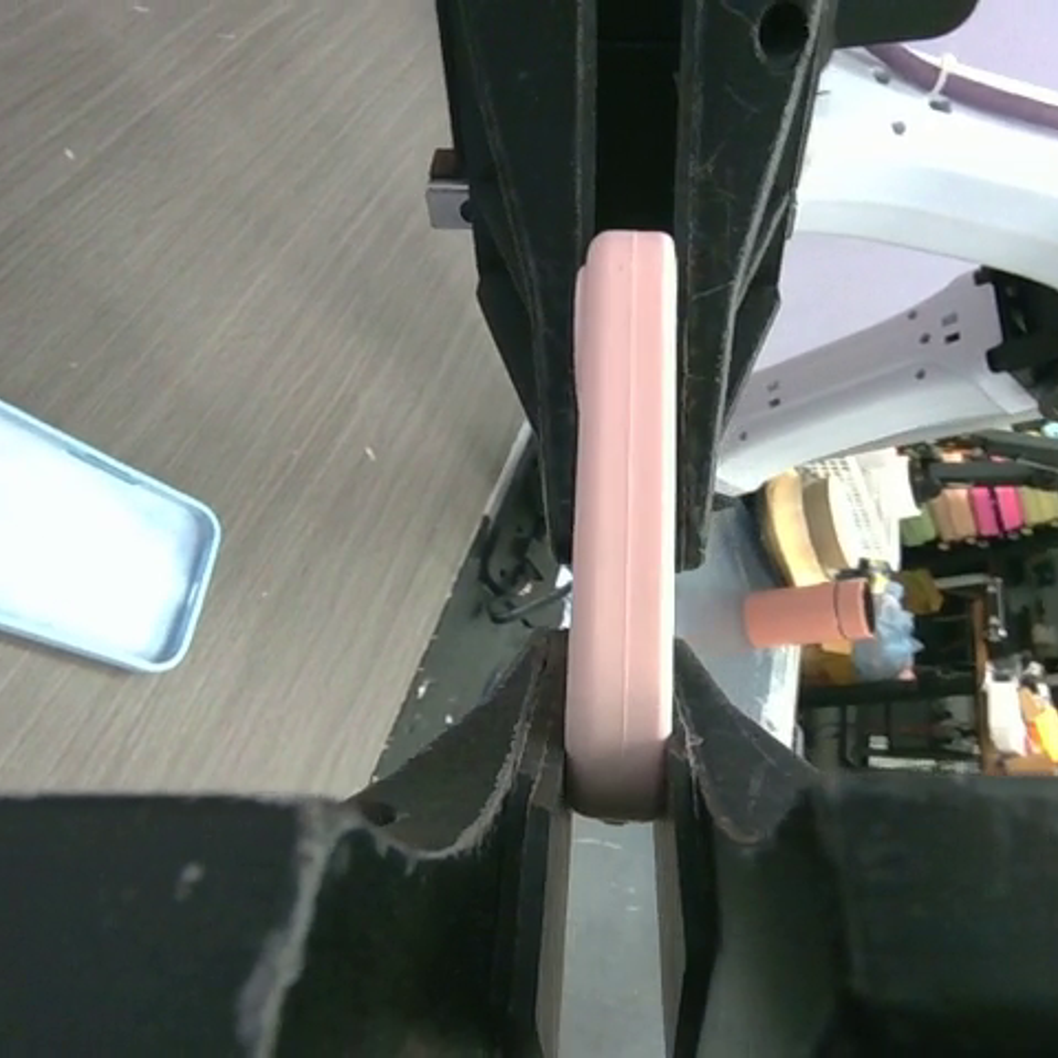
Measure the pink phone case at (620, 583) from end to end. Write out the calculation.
True span ≈ 7.4 cm
Edge pixels: (615, 819), (629, 232)
Span in pixels = √((629 - 615)² + (819 - 232)²) = 587 px
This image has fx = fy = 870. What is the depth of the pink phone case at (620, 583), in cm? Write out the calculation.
Distance = focal length × true span / span in pixels = 870 × 7.4 / 587 = 11.0 cm
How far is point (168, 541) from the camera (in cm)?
36.6
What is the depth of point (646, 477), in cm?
10.6
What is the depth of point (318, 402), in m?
0.461
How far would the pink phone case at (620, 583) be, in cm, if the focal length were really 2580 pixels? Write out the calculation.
Distance = focal length × true span / span in pixels = 2580 × 7.4 / 587 = 32.5 cm
